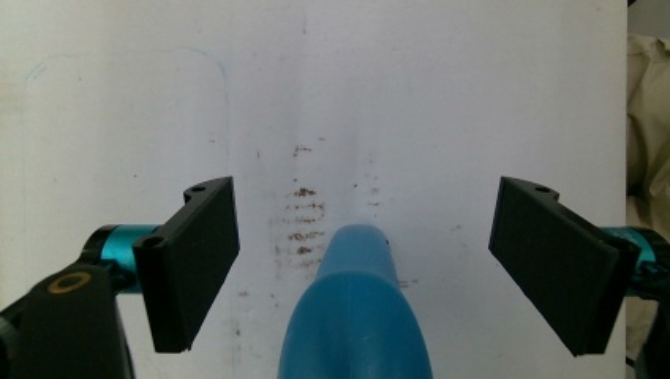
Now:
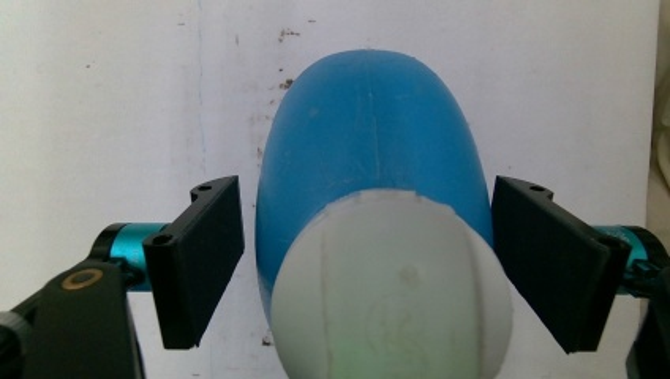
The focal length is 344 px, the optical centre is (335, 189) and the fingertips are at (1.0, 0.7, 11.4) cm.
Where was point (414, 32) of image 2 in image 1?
[411, 148]
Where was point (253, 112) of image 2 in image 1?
[272, 216]
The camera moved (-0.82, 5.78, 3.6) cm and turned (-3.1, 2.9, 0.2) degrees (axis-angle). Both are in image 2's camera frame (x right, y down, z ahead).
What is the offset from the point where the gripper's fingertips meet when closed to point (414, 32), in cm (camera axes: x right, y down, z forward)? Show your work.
In image 1: (411, 148)
Lens distortion: small
Without the rotation = (411, 148) rotated by (3.1, -2.9, -0.2) degrees = (393, 129)
Disparity in y = 129 - 32 = 97 px
Pixels from centre = 129 - 189 = -60 px
Depth = (focal length * move down - pixels from centre * move ahead) / disparity = (344 * 5.78 - (-60) * 3.6) / 97 = (1988.32 - (-216)) / 97 = 2204.32 / 97 = 22.7 cm
Right of the camera = (x - centre x) * depth / focal length = (414 - 335) * 22.7 / 344 = 5.2 cm
Down from the camera = (y - centre y) * depth / focal length = (32 - 189) * 22.7 / 344 = -10.4 cm
Offset = (right, down, depth) - fingertips = (5.2, -10.4, 22.7) - (1.0, 0.7, 11.4) = (4.2, -11.1, 11.3) cm
Is that point where the fingertips would close? no
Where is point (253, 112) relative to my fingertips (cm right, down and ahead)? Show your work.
In image 1: (272, 216)
Lens distortion: small
Without the rotation = (272, 216) rotated by (3.1, -2.9, -0.2) degrees = (254, 198)
Disparity in y = 198 - 112 = 86 px
Pixels from centre = 198 - 189 = 9 px
Depth = (focal length * move down - pixels from centre * move ahead) / disparity = (344 * 5.78 - 9 * 3.6) / 86 = (1988.32 - 32.4) / 86 = 1955.92 / 86 = 22.7 cm
Right of the camera = (x - centre x) * depth / focal length = (253 - 335) * 22.7 / 344 = -5.4 cm
Down from the camera = (y - centre y) * depth / focal length = (112 - 189) * 22.7 / 344 = -5.1 cm
Offset = (right, down, depth) - fingertips = (-5.4, -5.1, 22.7) - (1.0, 0.7, 11.4) = (-6.4, -5.8, 11.3) cm
Is that point where the fingertips would close? no
